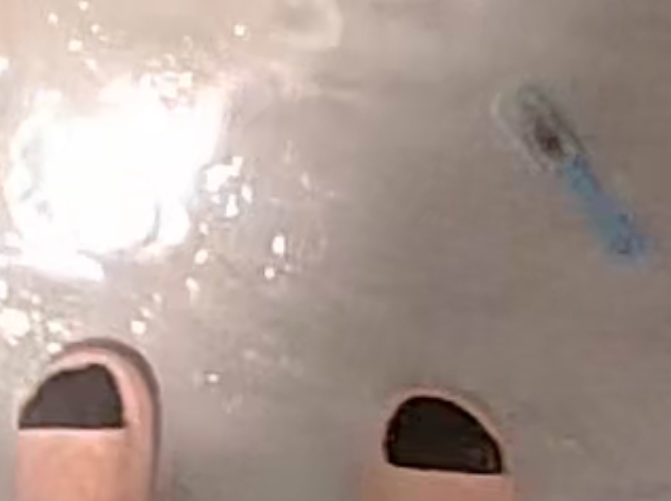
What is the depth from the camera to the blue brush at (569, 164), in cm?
110.4
